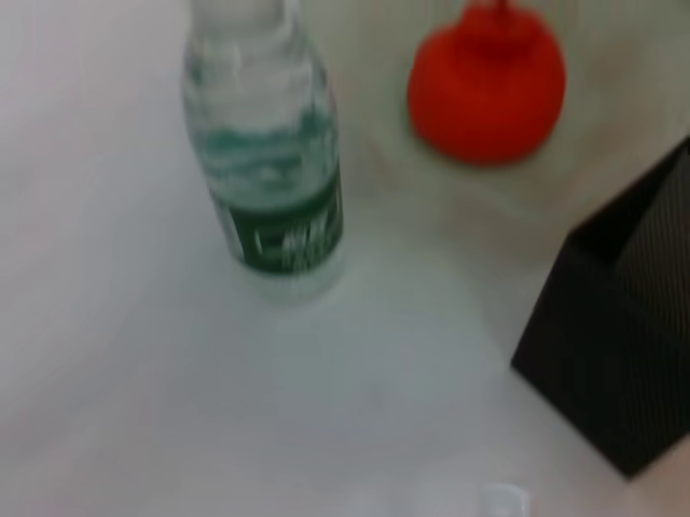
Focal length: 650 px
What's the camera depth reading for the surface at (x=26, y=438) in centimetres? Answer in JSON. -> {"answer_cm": 30.4}
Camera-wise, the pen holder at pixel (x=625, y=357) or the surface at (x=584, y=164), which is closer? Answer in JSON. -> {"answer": "pen holder at pixel (x=625, y=357)"}
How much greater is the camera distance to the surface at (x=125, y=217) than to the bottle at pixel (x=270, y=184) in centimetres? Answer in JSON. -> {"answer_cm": 11.0}
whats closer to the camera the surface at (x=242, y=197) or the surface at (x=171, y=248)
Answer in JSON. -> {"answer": "surface at (x=242, y=197)"}
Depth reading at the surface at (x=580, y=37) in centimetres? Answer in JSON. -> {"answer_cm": 39.4}
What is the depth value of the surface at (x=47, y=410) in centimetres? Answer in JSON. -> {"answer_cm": 31.1}
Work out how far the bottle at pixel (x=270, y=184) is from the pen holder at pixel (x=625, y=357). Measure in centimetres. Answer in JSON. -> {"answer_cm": 14.7}
